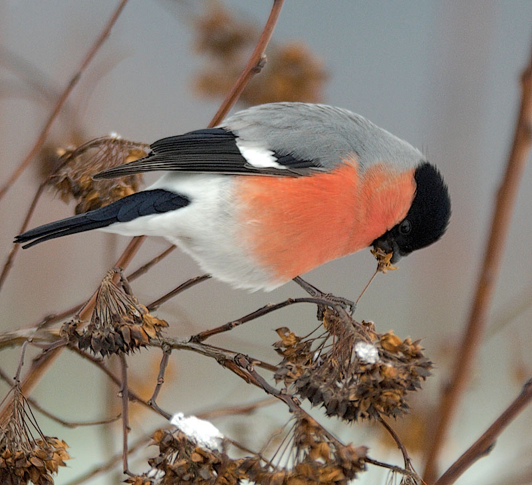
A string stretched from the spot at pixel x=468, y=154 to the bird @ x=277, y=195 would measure 72 millimetres.
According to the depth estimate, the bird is 336 millimetres from the camera.
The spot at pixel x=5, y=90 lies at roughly 334 millimetres from the camera.
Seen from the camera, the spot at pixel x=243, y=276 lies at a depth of 340 millimetres.
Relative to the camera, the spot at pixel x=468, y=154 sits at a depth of 350 millimetres.
